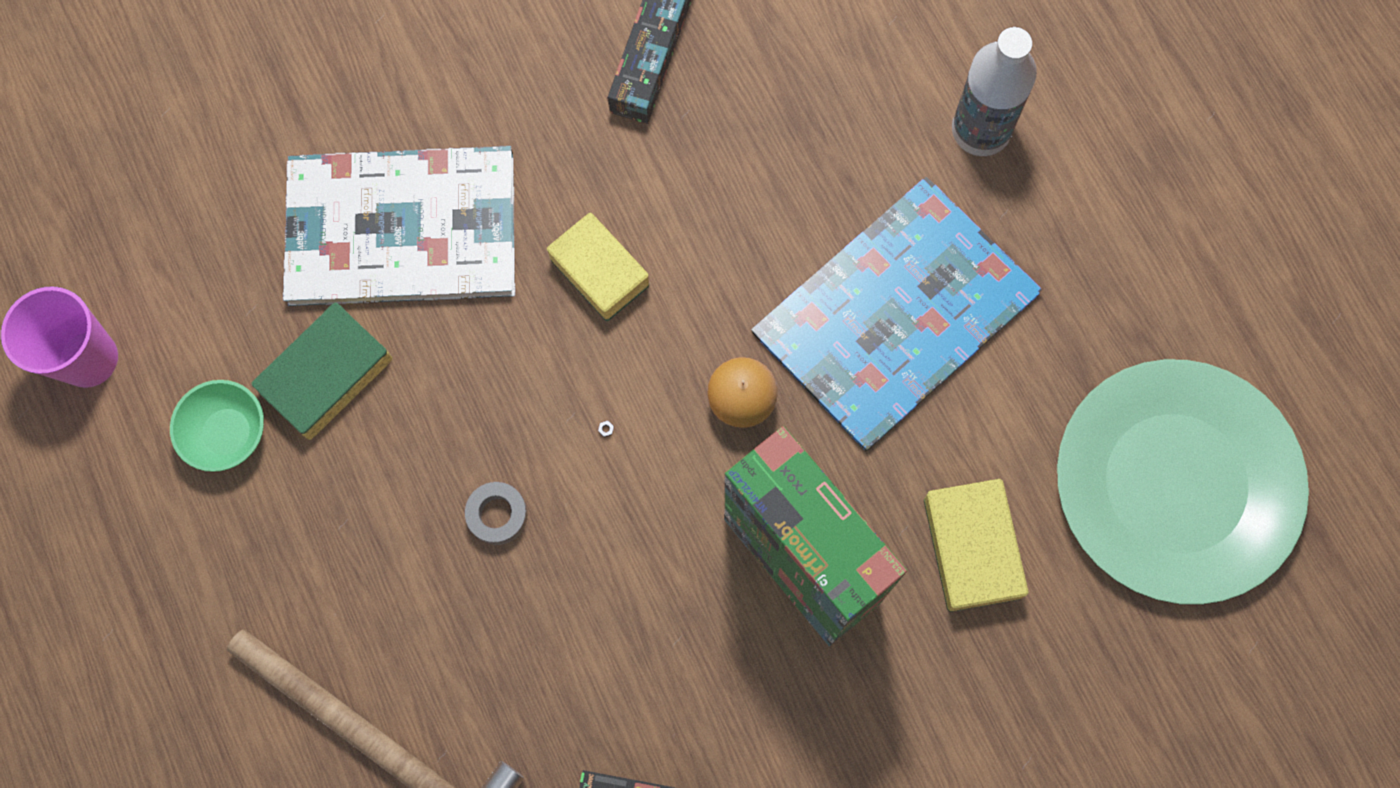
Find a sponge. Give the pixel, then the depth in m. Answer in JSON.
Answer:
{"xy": [322, 371], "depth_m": 1.473}

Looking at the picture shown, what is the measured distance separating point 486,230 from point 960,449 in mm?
516

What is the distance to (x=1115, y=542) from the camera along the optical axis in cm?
143.9

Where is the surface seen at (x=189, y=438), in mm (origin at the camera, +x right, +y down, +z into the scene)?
(-495, 43, 1476)

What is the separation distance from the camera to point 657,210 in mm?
1543

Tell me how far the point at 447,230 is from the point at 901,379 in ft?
1.556

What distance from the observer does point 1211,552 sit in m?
1.440

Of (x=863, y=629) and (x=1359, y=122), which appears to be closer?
(x=863, y=629)

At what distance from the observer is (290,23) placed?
160.3 cm

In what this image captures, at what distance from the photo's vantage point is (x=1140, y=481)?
146.0 cm

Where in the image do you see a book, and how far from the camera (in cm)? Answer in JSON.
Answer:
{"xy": [399, 226], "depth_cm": 152.4}

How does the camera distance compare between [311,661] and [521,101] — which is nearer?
[311,661]

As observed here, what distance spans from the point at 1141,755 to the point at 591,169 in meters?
0.779

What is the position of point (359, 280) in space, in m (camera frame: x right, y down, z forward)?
(-0.338, -0.112, 1.510)

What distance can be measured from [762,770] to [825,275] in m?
0.481

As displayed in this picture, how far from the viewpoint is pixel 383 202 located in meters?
1.530

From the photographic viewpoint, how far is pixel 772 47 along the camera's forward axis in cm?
158.7

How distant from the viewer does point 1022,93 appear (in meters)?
1.428
